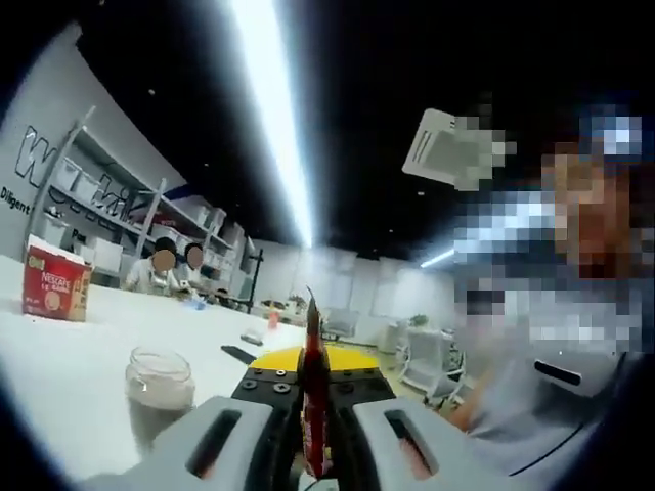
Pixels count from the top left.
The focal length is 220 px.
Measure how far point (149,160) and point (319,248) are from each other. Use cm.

My estimate is 434 cm.

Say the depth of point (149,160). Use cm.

Somewhere near 228 cm.

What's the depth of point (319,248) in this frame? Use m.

5.54 m.

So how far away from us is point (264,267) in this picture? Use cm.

The depth is 543 cm.

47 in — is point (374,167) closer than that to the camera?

no

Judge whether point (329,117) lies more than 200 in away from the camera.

no

